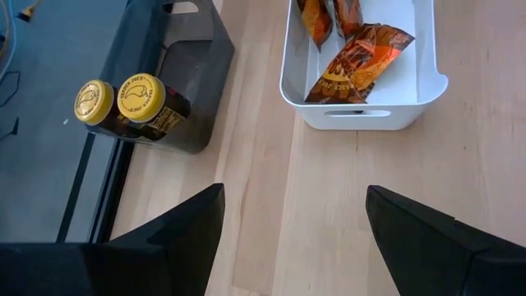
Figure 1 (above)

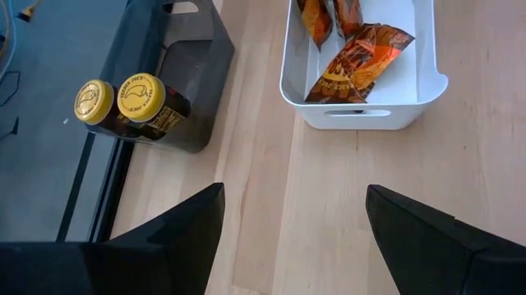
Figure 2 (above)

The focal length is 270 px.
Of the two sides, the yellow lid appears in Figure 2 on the left.
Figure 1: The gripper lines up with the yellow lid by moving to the left.
